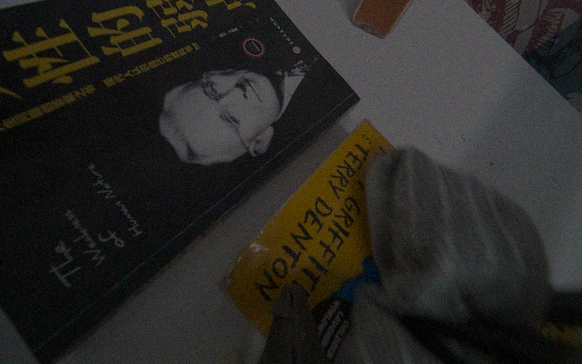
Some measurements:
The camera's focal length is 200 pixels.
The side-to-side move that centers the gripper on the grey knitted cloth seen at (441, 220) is 63 mm right.
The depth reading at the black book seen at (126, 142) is 97 mm.
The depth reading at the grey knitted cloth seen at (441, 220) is 84 mm.
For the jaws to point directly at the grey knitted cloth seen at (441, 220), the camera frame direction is up.
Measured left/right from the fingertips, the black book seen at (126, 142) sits 78 mm left.
